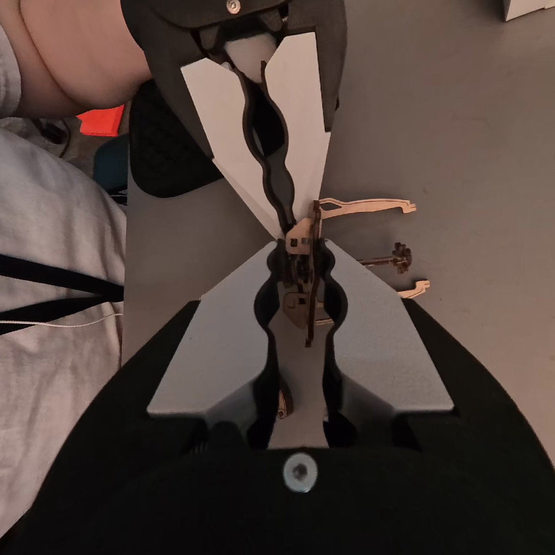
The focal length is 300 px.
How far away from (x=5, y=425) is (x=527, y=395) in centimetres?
32.4

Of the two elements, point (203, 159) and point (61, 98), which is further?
point (61, 98)

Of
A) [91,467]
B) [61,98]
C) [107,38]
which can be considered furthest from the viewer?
[61,98]

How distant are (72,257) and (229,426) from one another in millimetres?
277

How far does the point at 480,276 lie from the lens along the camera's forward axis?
0.157 m

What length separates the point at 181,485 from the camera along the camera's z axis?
52 millimetres

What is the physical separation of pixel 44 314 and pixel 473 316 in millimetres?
302

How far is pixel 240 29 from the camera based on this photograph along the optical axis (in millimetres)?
133

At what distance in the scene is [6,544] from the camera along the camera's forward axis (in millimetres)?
325

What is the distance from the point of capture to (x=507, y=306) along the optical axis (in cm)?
15.0

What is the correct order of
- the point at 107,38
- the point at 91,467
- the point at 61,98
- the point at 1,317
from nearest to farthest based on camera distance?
the point at 91,467 → the point at 1,317 → the point at 107,38 → the point at 61,98

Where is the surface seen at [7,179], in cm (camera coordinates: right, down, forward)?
(-20.1, -7.6, 24.4)

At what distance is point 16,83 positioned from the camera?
0.292 m

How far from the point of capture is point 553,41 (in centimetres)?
14.5

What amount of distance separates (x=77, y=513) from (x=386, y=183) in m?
0.199

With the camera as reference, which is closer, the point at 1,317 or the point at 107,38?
the point at 1,317

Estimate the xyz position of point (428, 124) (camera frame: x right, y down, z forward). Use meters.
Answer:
(0.097, -0.098, 0.177)

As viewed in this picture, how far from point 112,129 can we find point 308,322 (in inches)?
70.33

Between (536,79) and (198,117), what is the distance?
18.6 cm

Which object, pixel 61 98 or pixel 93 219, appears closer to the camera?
pixel 93 219

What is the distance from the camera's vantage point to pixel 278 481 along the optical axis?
0.051 metres

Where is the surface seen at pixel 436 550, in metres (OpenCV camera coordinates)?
(0.023, 0.038, 0.041)

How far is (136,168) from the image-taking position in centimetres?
29.2
